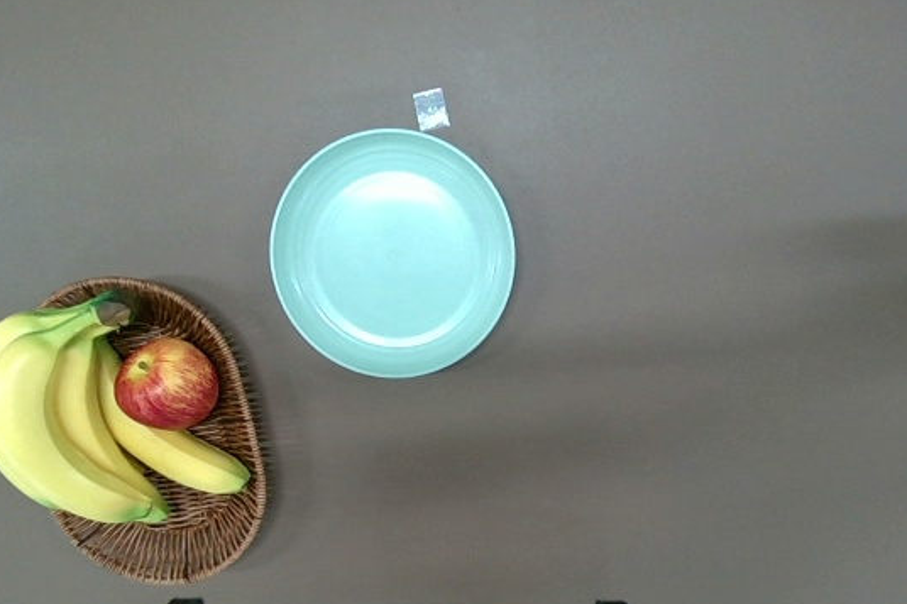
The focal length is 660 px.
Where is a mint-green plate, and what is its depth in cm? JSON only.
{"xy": [391, 241], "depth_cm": 54.2}
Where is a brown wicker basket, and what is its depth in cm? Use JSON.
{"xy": [207, 532], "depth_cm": 59.5}
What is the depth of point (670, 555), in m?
0.592
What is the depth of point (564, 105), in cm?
51.6
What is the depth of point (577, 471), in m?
0.580
